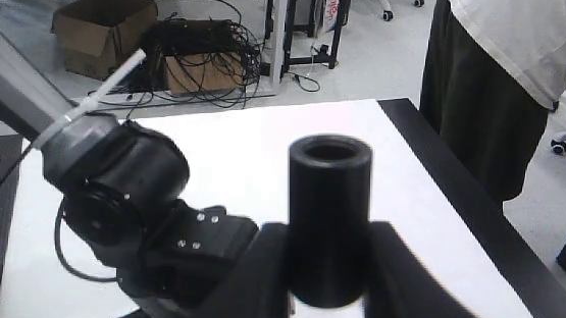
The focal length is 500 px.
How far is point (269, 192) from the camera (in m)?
0.729
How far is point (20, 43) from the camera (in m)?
2.305
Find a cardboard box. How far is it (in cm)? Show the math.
Pixel: (98, 30)
Edges: (65, 52), (156, 6)
Apparent size = √((156 − 65)² + (52 − 6)²) = 102 px
Physical size ≈ 41.6 cm
Depth = focal length × physical size / apparent size = 500 × 41.6 / 102 = 203.9 cm
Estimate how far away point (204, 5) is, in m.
2.860
